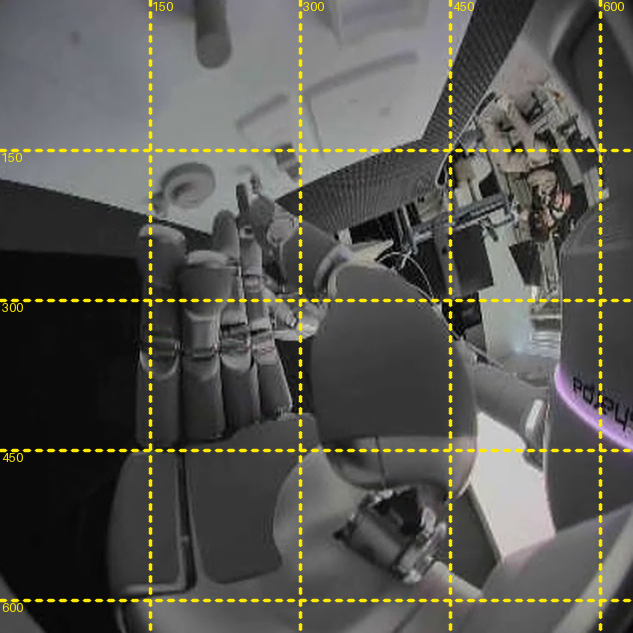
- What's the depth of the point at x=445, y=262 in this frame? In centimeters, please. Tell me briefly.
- I'd say 108.8 cm.
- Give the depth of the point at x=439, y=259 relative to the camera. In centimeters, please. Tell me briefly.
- Estimated at 111.9 cm.
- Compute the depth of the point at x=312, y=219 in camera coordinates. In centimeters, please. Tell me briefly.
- Estimated at 47.7 cm.
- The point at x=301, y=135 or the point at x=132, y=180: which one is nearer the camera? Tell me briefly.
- Pretty sure it's the point at x=132, y=180.
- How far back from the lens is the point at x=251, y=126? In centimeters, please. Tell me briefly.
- 15.9 cm or so.
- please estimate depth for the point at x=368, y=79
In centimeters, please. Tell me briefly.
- 14.0 cm from the camera.
